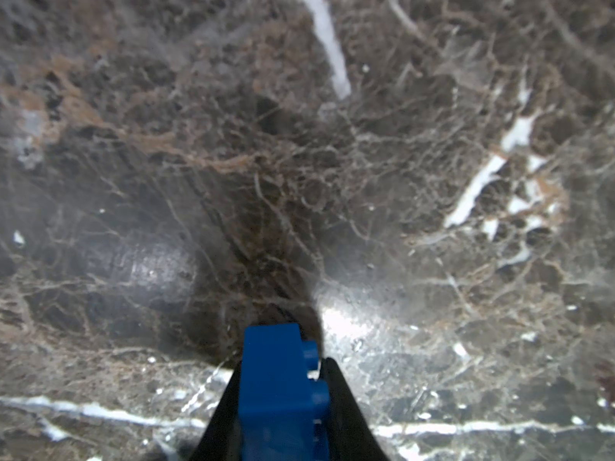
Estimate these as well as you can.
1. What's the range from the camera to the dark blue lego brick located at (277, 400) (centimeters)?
6.9
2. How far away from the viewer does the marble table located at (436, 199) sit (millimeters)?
91
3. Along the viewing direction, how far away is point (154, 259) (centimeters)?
8.1
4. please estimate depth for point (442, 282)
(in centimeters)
10.2
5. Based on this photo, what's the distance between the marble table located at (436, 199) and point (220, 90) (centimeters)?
7.6
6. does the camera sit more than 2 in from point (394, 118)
yes
